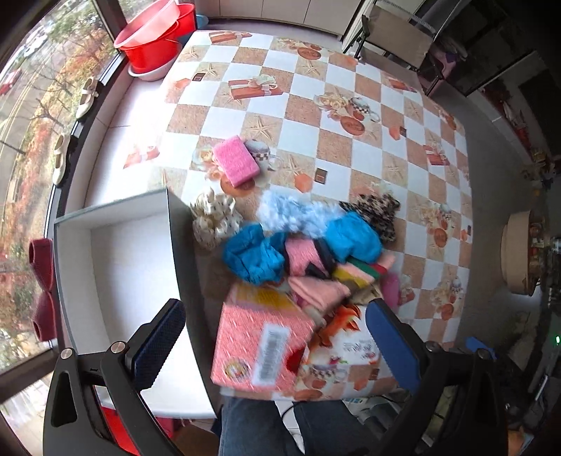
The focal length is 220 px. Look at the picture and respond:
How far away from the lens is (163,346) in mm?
82

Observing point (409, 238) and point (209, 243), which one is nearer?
point (209, 243)

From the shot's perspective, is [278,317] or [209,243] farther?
[209,243]

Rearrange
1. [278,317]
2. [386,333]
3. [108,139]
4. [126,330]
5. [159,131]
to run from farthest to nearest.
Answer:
[108,139]
[159,131]
[126,330]
[278,317]
[386,333]

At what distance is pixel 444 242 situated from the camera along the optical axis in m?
0.363

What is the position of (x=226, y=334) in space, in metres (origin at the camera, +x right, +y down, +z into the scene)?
(-0.040, 0.077, 0.160)

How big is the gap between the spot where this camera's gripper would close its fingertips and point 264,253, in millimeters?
135

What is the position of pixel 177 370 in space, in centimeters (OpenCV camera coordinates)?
(-15.9, 21.4, 27.9)

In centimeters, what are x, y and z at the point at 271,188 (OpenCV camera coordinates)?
(-0.5, -7.7, 32.2)

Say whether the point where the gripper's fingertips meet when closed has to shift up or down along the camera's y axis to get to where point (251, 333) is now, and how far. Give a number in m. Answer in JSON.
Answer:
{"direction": "down", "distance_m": 0.041}

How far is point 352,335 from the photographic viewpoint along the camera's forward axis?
0.258 metres

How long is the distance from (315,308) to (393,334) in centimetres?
18.7

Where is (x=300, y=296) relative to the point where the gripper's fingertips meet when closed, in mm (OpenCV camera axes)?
(32, 38, 133)

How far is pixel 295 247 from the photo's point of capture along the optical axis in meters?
0.282

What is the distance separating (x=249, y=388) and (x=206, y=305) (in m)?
0.166

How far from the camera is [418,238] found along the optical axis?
353 mm

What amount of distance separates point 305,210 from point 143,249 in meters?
0.250

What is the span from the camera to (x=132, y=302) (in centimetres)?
27.8

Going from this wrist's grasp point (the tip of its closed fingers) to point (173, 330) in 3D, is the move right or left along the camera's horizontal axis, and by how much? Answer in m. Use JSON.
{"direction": "left", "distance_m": 0.050}

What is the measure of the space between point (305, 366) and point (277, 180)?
303mm

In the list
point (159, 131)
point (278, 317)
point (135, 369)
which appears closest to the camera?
point (135, 369)

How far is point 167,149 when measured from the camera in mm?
301

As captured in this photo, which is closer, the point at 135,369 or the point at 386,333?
the point at 135,369

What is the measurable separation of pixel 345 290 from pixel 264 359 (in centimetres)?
13.0

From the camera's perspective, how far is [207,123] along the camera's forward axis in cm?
31.2

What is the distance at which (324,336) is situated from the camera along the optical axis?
253 mm
